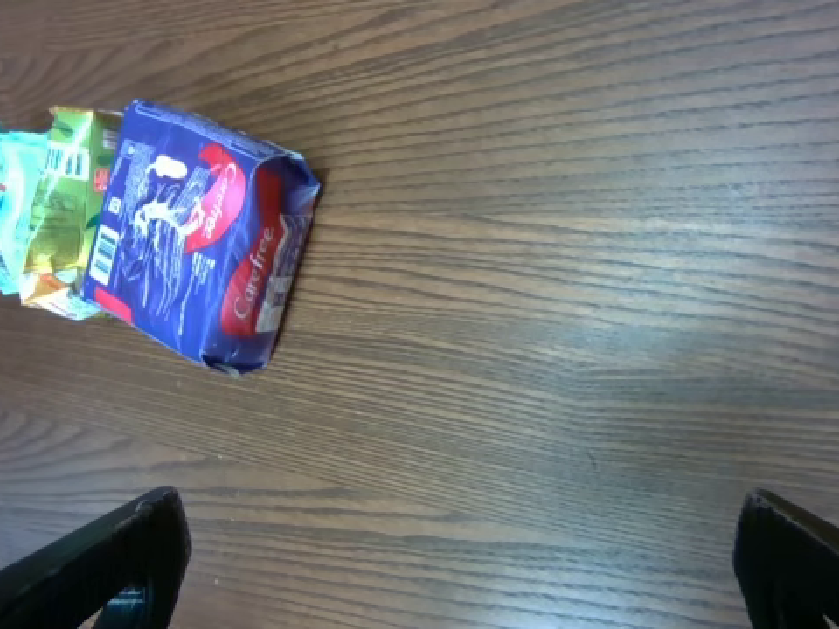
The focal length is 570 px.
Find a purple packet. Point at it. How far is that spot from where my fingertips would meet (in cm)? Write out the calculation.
Where the fingertips would meet: at (456, 519), depth ~ 9.5 cm
Purple packet: at (208, 203), depth ~ 30.1 cm
Ahead = object depth - fingertip depth = 30.1 - 9.5 = 20.6 cm
Right of the fingertips ~ -13.2 cm
Down from the fingertips ~ -9.2 cm
Straight-line distance = sqrt(ahead**2 + right**2 + down**2) = sqrt(20.6**2 + (-13.2)**2 + (-9.2)**2) = 26.1 cm
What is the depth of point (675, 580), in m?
0.269
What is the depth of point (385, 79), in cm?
33.0
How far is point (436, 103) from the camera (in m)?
0.318
